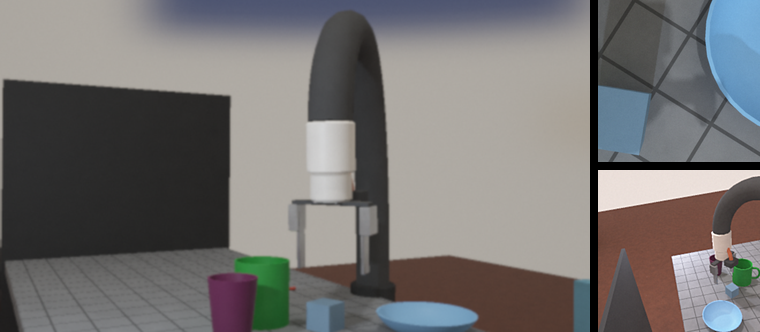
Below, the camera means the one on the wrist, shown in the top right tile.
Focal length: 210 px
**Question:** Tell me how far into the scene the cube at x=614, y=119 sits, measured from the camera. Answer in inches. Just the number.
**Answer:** 5.6

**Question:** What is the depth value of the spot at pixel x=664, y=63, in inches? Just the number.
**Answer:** 7.4

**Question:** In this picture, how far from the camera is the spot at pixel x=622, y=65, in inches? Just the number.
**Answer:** 7.3

